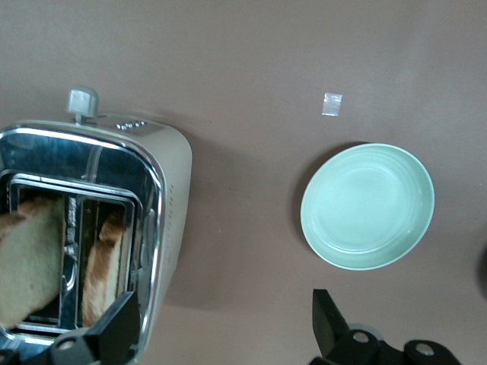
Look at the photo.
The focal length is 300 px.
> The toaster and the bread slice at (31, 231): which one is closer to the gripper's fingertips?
the toaster
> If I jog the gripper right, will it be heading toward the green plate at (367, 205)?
yes
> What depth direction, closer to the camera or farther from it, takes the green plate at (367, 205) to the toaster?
closer
